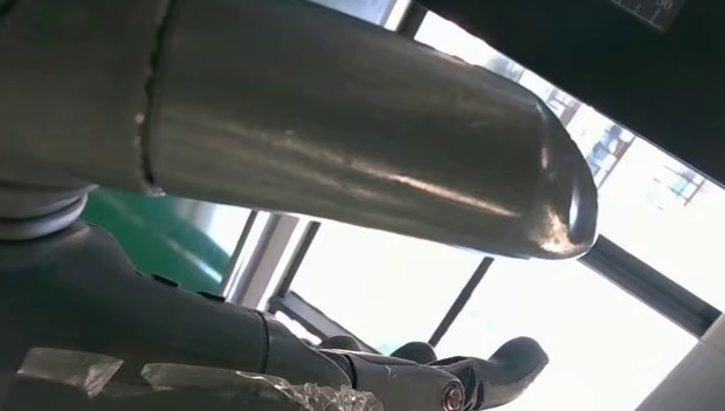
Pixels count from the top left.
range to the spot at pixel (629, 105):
10.0 inches
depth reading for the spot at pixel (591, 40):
10.0 inches
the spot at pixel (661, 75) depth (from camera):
9.6 inches
